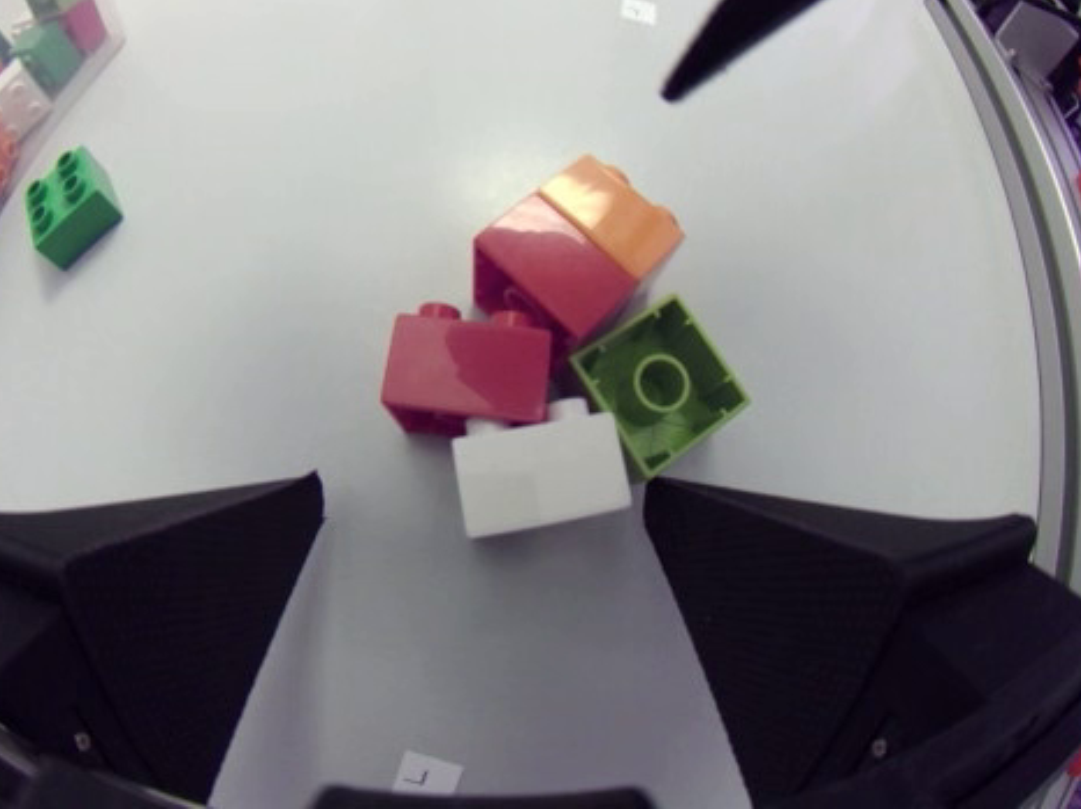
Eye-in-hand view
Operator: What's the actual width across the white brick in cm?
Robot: ~1.9cm
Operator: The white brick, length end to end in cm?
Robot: ~3.2cm
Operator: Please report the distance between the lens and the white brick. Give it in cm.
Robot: ~9.6cm
